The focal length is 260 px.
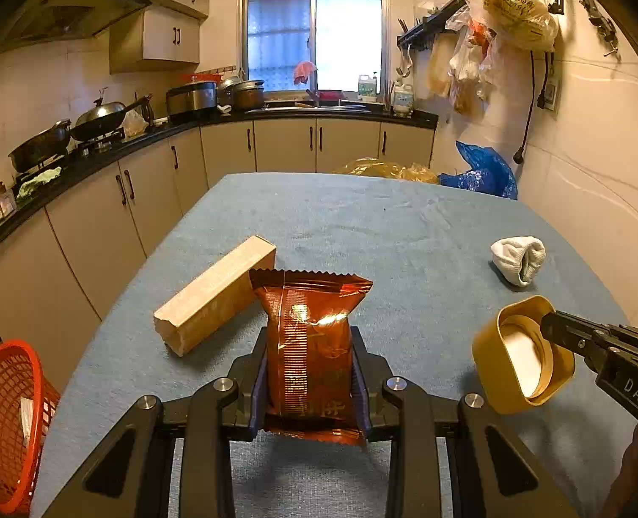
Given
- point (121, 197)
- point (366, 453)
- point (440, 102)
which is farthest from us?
point (440, 102)

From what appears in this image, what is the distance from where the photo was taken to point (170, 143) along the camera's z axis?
1.079 metres

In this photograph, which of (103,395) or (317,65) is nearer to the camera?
(103,395)

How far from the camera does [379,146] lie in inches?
55.07

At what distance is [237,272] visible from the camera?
0.565 ft

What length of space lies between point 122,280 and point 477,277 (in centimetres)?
113.3

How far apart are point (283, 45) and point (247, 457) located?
7.768ft

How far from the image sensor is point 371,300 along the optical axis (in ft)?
0.717

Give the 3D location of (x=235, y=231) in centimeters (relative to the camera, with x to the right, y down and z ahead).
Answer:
(-10.1, -3.4, 30.4)

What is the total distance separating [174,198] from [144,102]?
554 millimetres

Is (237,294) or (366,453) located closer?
(366,453)

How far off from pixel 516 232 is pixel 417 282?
0.912 ft

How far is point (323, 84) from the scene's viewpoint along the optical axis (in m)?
1.720

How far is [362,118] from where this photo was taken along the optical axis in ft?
4.321

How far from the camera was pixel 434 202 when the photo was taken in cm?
41.2

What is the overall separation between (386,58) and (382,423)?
2.209 m

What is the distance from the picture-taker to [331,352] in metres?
0.088

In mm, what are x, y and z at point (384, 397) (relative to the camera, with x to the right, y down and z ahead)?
(21, 43, 71)

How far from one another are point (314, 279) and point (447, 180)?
32.01 inches

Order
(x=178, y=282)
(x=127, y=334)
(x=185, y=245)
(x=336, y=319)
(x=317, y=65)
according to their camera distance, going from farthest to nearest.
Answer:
(x=317, y=65), (x=185, y=245), (x=178, y=282), (x=127, y=334), (x=336, y=319)

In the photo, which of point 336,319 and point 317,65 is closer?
point 336,319

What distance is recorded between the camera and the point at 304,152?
56.86 inches

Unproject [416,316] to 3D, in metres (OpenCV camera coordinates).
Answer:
(0.082, 0.048, 0.204)
